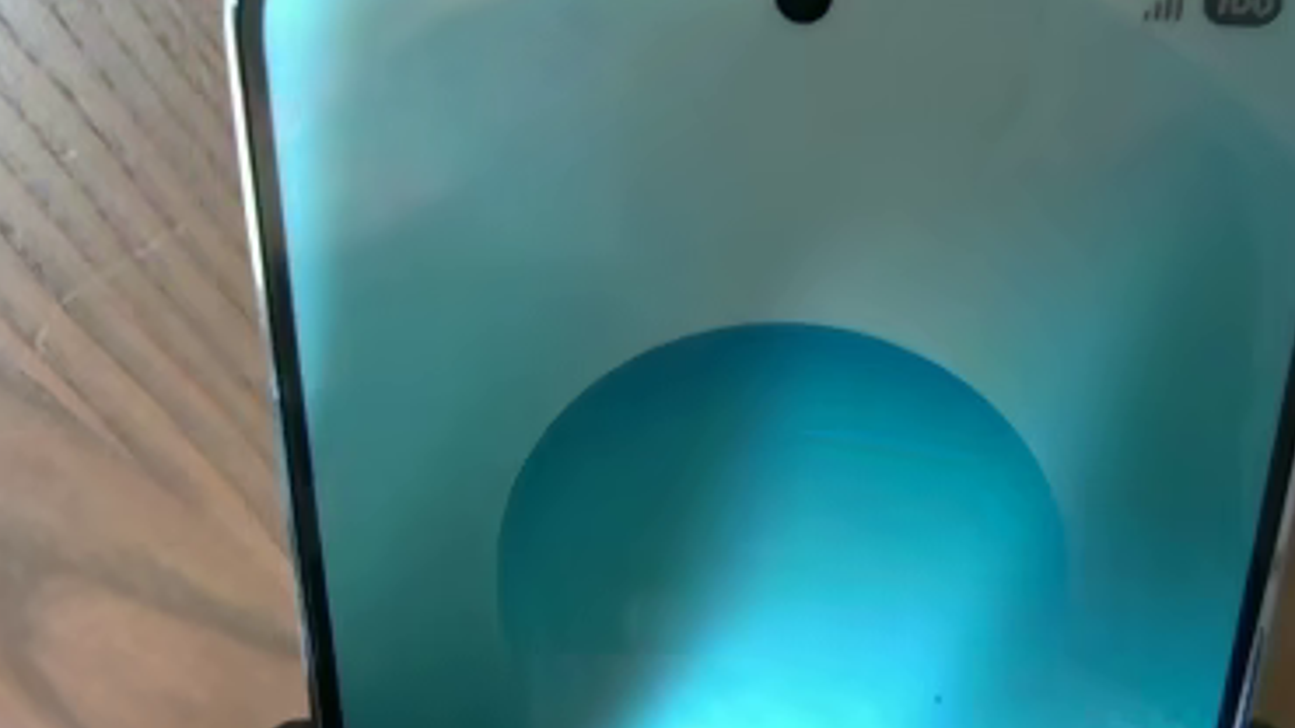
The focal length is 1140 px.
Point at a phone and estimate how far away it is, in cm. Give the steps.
Position in the image: (799, 201)
Edges: (285, 451), (1293, 451)
Span in pixels = 1293 - 285 = 1008 px
Physical span ≈ 7.1 cm
Distance = focal length · physical span / span in pixels = 1140 · 7.1 / 1008 = 8.0 cm
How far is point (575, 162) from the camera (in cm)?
7.4
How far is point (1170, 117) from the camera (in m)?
0.071
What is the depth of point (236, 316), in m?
0.206
